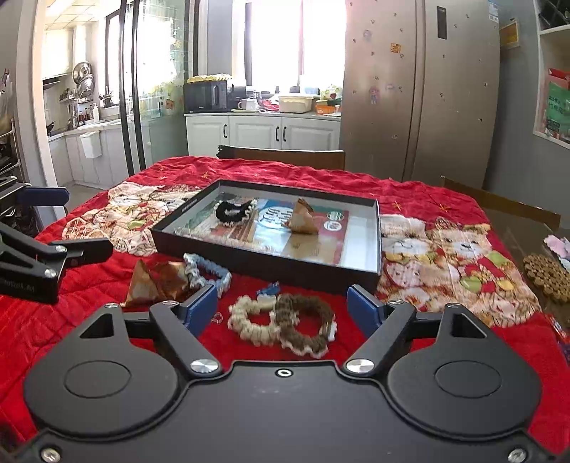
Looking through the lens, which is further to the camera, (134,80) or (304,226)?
(134,80)

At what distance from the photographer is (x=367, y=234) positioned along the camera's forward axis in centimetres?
41.6

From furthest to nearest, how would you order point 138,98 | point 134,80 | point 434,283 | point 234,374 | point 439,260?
point 138,98 → point 134,80 → point 439,260 → point 434,283 → point 234,374

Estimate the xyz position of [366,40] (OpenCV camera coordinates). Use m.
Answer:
(0.440, -0.970, 1.110)

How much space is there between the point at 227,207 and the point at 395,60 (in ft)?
4.149

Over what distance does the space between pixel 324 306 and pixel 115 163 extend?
2822mm

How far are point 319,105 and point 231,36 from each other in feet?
3.678

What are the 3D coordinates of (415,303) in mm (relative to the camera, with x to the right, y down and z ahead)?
(160, 96, 283)

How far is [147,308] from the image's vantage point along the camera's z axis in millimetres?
271

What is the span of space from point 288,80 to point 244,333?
2313 millimetres

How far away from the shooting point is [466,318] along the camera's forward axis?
0.070 meters

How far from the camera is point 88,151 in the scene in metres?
2.305

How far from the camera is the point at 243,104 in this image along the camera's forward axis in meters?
1.985

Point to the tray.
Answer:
[372, 245]

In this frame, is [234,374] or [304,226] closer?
[234,374]

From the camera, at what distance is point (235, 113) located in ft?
6.258

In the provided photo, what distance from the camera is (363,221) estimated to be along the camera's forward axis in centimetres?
45.1

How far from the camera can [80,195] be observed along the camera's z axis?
2.511 meters

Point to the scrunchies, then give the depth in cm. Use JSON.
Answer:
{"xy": [285, 322], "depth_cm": 23.6}
